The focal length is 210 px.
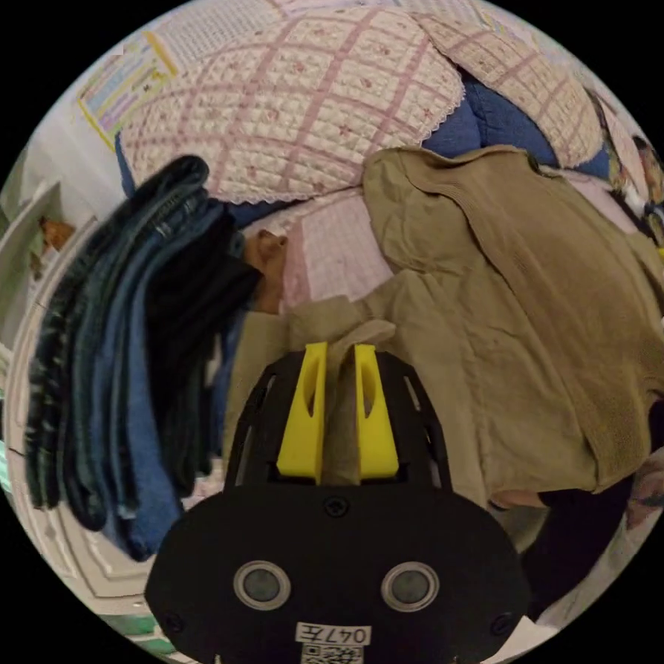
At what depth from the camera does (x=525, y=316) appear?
0.371m

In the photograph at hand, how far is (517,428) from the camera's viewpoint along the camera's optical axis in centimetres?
29.2

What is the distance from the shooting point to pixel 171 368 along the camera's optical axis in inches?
11.31

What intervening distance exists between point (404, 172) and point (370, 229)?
1.186 feet

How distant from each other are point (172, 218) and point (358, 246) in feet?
1.720

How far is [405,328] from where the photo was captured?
44.2 cm

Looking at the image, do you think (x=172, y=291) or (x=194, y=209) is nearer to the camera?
(x=172, y=291)

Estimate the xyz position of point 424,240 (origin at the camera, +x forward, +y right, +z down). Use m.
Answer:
(0.545, 0.265, -0.271)

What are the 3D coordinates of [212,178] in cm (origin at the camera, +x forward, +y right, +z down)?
(72.1, -54.6, -70.1)

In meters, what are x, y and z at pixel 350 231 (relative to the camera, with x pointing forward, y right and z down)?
(0.700, 0.062, -0.358)

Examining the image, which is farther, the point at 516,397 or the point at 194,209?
the point at 194,209

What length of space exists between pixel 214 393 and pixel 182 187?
0.475 meters

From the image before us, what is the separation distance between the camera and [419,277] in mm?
471

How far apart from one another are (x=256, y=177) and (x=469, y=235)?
86.2 centimetres

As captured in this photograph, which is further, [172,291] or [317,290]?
[317,290]

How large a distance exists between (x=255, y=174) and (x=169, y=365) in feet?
2.855

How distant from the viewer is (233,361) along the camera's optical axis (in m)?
0.481

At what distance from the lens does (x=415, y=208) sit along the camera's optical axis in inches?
23.71

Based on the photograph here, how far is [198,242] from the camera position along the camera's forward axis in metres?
0.390

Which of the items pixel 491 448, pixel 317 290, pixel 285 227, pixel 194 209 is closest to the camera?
pixel 491 448

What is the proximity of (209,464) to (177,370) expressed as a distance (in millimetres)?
205

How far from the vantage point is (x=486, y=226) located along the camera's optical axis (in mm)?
499

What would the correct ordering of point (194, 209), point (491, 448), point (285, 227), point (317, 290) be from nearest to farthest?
point (491, 448) < point (194, 209) < point (317, 290) < point (285, 227)
